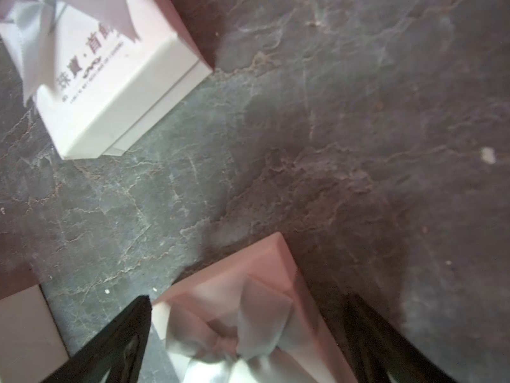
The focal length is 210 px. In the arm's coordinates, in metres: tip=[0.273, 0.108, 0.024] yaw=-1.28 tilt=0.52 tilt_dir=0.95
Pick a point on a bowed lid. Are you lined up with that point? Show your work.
Bowed lid: at (222, 291)
Where the gripper would land: (244, 310)
Gap right in the image ~ -0.009 m
Gap up in the image ~ 0.010 m
Image right, in the arm's axes = (cos(yaw), sin(yaw)) = (cos(-1.28), sin(-1.28)) = (0.287, -0.958)
Image up, in the arm's axes = (-sin(yaw), cos(yaw)) = (0.958, 0.287)
Move = gap right * image right + gap up * image up = -0.009 * (0.287, -0.958) + 0.010 * (0.958, 0.287) = (0.007, 0.011) m
Target = tip + move = (0.273, 0.108) + (0.007, 0.011) = (0.280, 0.119) m
Distance to move = sqrt(0.007**2 + 0.011**2) = 0.013 m
Lined up (within 0.02 m)? 0.013 < 0.02, so yes
